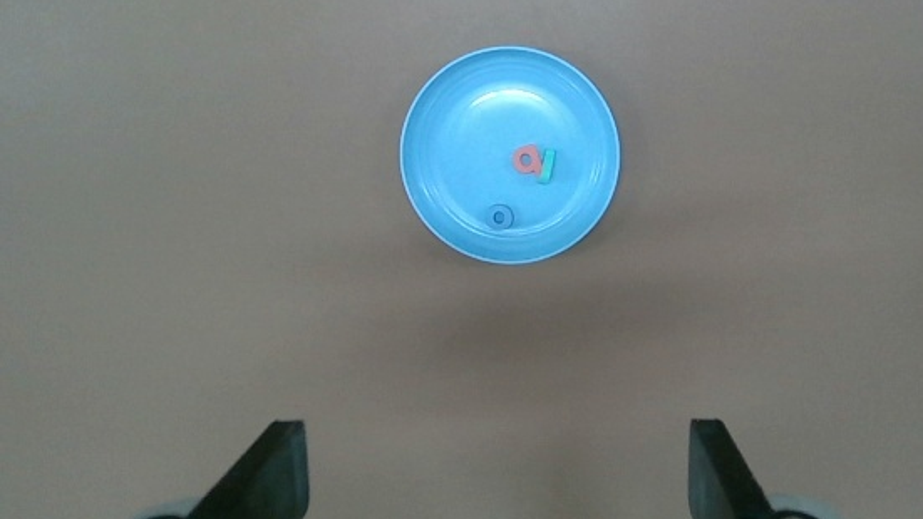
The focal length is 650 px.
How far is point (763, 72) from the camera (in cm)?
59.6
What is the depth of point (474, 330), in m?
0.638
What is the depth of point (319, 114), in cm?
60.1
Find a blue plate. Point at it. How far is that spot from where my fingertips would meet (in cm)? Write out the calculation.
Where the fingertips would meet: pixel (500, 433), depth ≈ 16.4 cm
Blue plate: pixel (511, 154), depth ≈ 60.3 cm
Ahead = object depth − fingertip depth = 60.3 − 16.4 = 43.9 cm
Right of the fingertips ≈ -1.7 cm
Down from the fingertips ≈ -9.3 cm
Distance = √(ahead² + right² + down²) = √(43.9² + (-1.7)² + (-9.3)²) = 44.9 cm
